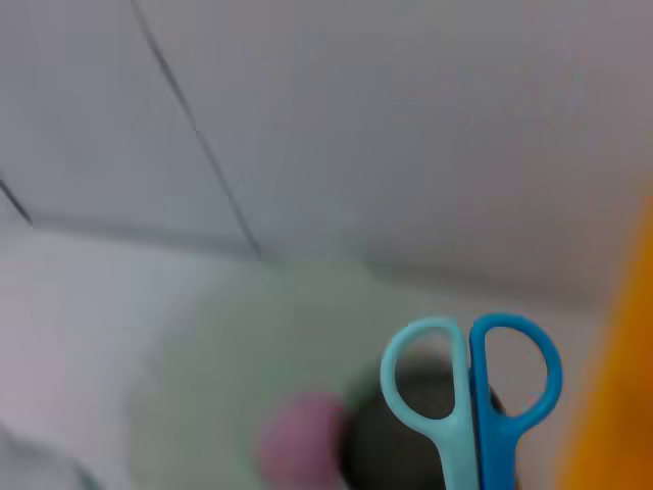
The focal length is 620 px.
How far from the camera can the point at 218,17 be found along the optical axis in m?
0.47

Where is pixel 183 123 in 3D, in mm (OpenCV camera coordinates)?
(-138, -114, 571)

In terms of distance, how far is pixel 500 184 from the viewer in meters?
0.46

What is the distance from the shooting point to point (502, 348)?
1.493ft

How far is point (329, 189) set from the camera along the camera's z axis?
546mm

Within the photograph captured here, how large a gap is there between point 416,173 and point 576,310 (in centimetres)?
15.9

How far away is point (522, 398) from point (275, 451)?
168 millimetres

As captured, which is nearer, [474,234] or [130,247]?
[474,234]

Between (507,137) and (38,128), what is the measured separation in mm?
514

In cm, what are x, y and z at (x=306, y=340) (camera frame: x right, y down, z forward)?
(-2.2, 7.7, 50.4)

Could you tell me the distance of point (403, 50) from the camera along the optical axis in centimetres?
42.1

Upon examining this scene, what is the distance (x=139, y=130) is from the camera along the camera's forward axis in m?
0.61

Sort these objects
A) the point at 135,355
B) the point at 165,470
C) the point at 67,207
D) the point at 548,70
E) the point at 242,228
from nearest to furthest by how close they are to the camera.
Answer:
the point at 548,70
the point at 165,470
the point at 135,355
the point at 242,228
the point at 67,207

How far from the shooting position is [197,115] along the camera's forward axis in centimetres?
55.7

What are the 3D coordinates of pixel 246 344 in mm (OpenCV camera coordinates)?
(-72, 82, 514)

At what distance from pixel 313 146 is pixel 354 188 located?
0.165 ft

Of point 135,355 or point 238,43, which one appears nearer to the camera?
point 238,43

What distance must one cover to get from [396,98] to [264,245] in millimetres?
247

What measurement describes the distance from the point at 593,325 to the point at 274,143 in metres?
0.29

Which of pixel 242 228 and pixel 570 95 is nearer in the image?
pixel 570 95

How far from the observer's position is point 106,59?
0.56 meters

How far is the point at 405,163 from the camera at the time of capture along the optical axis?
19.18 inches

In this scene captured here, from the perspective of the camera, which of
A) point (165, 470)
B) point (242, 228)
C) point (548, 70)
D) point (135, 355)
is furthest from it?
point (242, 228)
